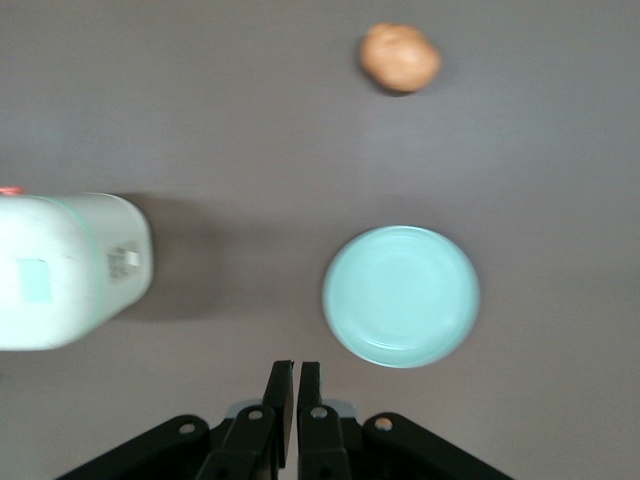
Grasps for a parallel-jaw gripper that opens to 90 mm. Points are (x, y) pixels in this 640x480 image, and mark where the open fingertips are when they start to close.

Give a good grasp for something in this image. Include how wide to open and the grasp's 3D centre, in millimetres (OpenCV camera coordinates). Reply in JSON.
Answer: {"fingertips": [[375, 90], [420, 31]], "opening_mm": 86, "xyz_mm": [89, -221, 470]}

